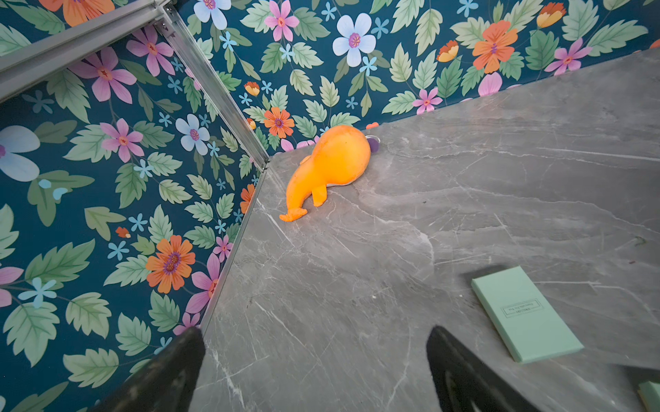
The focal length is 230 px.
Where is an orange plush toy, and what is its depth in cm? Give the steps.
Position in the image: (338, 160)
Edges: (288, 221), (360, 132)
Apparent size = sqrt((360 - 288)^2 + (221 - 132)^2) = 114 px
True size ≈ 22.1 cm
Depth = focal length * true size / apparent size = 230 * 22.1 / 114 = 44.6 cm
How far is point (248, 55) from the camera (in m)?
0.547
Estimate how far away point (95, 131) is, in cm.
37.9
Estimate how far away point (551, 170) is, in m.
0.336
